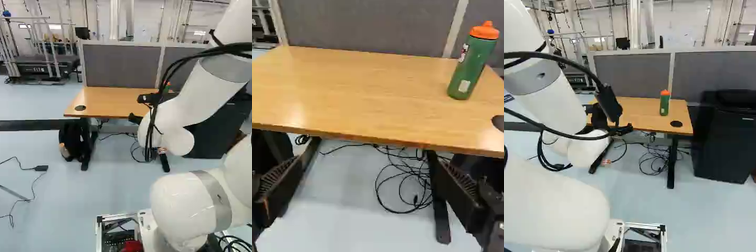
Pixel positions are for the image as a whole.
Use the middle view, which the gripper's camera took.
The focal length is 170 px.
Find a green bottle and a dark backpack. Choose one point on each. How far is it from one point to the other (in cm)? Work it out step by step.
Green bottle: at (471, 64), depth ≈ 46.0 cm
Dark backpack: at (259, 150), depth ≈ 81.3 cm
Gap in the image plane ≈ 85.9 cm
Depth gap = 81.3 - 46.0 = 35.3 cm
Straight-line distance = sqrt(gap in the image plane^2 + depth gap^2) = sqrt(85.9^2 + 35.3^2) = 92.9 cm
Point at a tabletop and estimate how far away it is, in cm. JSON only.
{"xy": [347, 86], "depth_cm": 58.2}
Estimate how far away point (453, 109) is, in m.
0.495
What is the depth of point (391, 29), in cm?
79.8
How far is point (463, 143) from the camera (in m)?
0.392
